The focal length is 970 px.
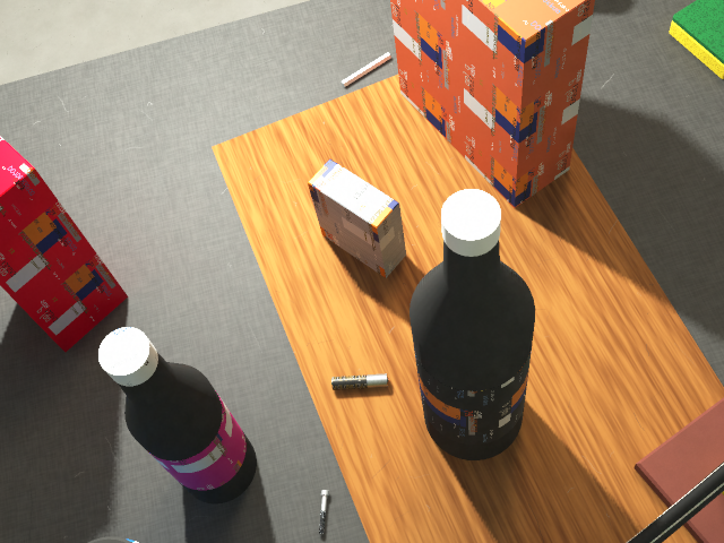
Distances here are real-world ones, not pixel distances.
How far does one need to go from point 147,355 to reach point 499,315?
201 millimetres

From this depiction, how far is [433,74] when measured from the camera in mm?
807

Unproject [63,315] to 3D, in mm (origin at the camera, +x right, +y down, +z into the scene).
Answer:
(-240, 35, 783)

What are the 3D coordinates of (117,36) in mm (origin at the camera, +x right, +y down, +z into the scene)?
(-563, -539, 2231)

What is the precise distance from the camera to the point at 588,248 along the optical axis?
0.81m

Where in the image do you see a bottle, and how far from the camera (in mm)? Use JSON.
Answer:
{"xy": [472, 334], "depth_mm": 553}

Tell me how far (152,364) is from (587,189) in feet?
1.43

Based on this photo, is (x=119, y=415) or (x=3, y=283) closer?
(x=3, y=283)

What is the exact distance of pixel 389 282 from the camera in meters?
0.81

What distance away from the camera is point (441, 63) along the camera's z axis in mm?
781

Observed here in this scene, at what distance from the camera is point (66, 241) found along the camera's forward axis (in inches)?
28.71

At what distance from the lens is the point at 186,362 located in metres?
0.80

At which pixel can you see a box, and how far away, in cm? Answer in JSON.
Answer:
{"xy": [359, 217], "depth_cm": 74.8}

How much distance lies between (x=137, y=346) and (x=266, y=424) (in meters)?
0.23

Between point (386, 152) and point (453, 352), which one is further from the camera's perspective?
point (386, 152)

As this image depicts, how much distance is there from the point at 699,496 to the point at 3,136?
0.70 meters

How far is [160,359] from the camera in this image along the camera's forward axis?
57.4 cm

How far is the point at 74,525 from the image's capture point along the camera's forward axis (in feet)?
2.45

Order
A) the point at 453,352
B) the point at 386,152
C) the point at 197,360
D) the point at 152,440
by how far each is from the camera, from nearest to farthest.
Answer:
1. the point at 453,352
2. the point at 152,440
3. the point at 197,360
4. the point at 386,152
